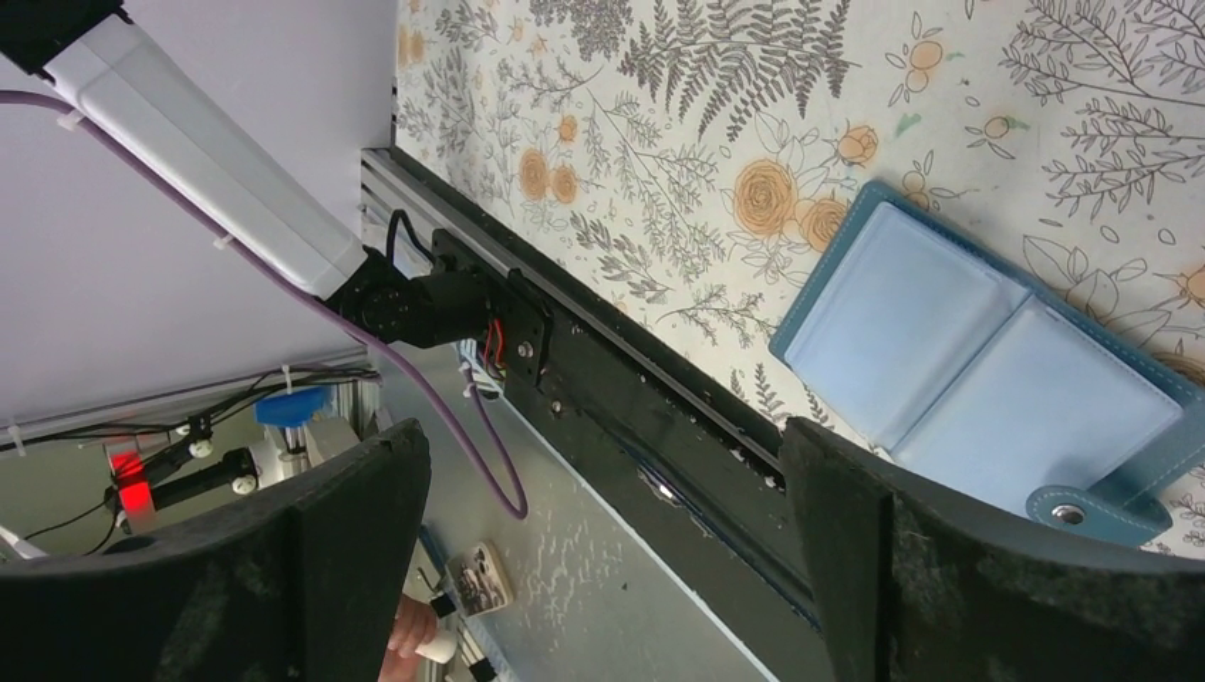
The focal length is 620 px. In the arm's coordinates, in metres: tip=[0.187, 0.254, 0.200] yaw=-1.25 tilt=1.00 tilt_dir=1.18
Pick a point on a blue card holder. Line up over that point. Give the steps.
Blue card holder: pixel (1011, 401)
Where the gripper would land: (934, 310)
Gap right in the image ≈ 0.035 m
Gap up in the image ≈ -0.031 m
Image right, in the arm's axes = (cos(yaw), sin(yaw)) = (cos(-1.25), sin(-1.25)) = (0.315, -0.949)
Image up, in the arm's axes = (-sin(yaw), cos(yaw)) = (0.949, 0.315)
Move = gap right * image right + gap up * image up = 0.035 * (0.315, -0.949) + (-0.031) * (0.949, 0.315) = (-0.018, -0.043) m
Target = tip + move = (0.187, 0.254) + (-0.018, -0.043) = (0.169, 0.211) m
Length of the move = sqrt((-0.018)^2 + (-0.043)^2) = 0.047 m
Lined up to begin with (within 0.02 m)? 0.047 >= 0.02, so no
